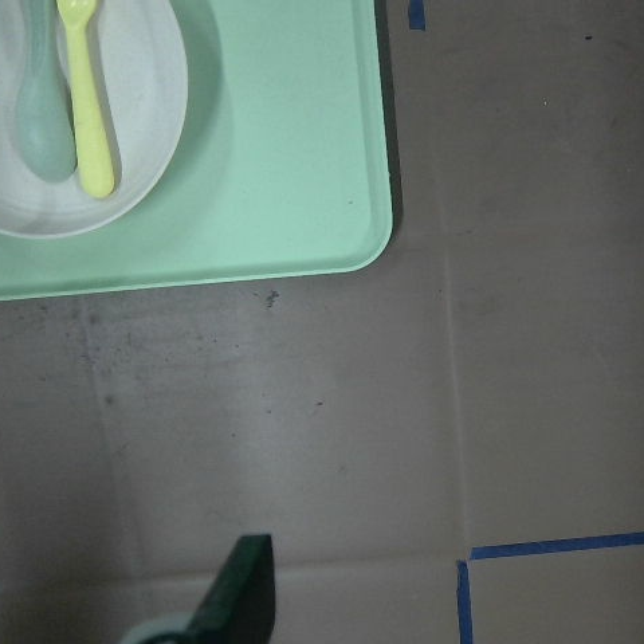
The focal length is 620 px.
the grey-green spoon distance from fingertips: 39.2 centimeters
